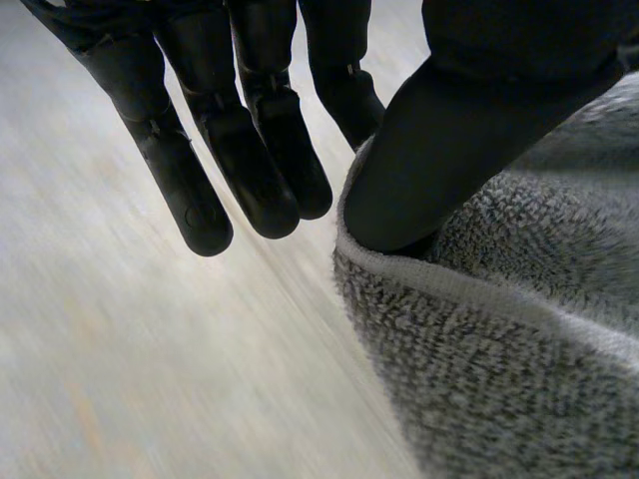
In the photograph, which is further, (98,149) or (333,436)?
(98,149)

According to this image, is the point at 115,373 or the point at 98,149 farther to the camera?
the point at 98,149

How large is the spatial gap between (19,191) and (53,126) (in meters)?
0.177

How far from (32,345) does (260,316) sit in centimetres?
35.1

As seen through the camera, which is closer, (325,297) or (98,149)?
(325,297)

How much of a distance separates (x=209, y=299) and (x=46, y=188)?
41.4 centimetres

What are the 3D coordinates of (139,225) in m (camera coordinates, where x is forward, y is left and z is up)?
(0.720, 0.334, 0.033)

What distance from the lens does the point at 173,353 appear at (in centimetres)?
60.1

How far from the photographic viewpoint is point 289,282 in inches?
26.51

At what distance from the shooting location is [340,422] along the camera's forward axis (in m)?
0.559

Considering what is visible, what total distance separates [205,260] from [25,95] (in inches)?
24.65

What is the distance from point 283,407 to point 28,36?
3.673 ft

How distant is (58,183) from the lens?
2.501ft

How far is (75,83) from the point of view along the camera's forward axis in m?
0.912

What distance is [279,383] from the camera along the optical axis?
584 mm

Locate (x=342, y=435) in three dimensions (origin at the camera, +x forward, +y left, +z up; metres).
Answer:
(0.550, -0.032, -0.272)

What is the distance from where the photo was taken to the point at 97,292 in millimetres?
649

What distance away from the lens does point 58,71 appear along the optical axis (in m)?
0.932

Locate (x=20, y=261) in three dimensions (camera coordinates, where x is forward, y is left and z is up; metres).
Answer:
(0.674, 0.521, -0.033)

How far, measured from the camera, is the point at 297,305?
0.652 meters

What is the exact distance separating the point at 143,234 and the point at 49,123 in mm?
384
